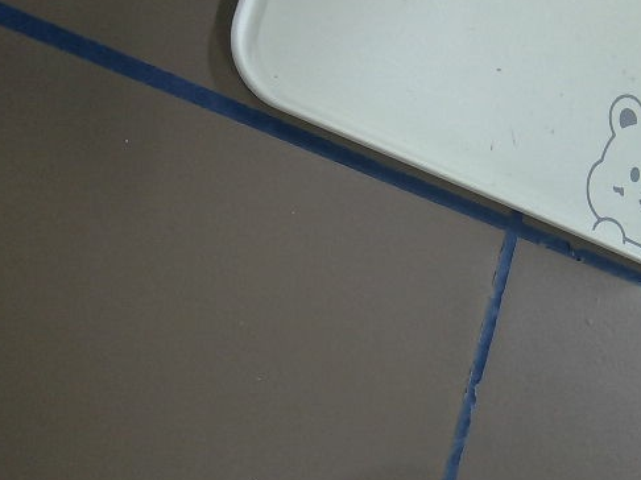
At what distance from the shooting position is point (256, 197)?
322 millimetres

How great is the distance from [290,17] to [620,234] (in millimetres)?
265

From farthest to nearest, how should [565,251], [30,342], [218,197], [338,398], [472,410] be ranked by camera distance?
[565,251] > [472,410] > [338,398] > [218,197] > [30,342]

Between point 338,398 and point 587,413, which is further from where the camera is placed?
point 587,413

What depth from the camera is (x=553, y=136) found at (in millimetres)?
397

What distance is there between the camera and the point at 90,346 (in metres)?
0.290

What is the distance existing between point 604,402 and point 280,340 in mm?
241

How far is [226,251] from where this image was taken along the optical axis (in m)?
0.316

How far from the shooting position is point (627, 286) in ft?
1.385

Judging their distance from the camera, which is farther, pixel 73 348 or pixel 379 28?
pixel 379 28

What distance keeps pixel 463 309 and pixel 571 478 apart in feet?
0.479

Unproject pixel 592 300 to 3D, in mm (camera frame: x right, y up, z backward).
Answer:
(185, -41, -409)

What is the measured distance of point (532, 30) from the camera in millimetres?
393

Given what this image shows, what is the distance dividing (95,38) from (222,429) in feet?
0.653

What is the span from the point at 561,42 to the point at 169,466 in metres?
0.349

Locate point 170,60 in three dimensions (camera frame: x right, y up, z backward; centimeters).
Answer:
(-7.3, 8.8, -30.8)

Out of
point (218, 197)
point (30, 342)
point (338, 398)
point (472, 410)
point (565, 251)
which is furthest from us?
point (565, 251)

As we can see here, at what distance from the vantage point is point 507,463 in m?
0.379

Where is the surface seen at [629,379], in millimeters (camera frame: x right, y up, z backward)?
(219, -98, -421)

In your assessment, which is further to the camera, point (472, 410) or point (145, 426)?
point (472, 410)

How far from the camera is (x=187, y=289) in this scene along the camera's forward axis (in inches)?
12.12

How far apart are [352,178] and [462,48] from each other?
109mm

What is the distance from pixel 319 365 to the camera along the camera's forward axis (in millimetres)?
333
